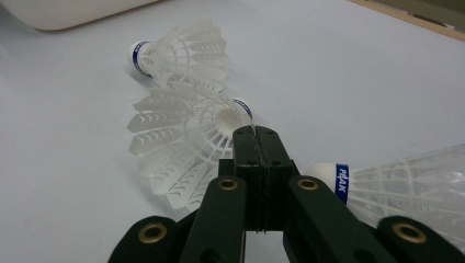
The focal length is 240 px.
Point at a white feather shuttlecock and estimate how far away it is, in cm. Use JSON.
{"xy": [186, 122], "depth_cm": 13.3}
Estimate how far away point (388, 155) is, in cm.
16.5
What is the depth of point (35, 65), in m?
0.204
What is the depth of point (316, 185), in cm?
7.0
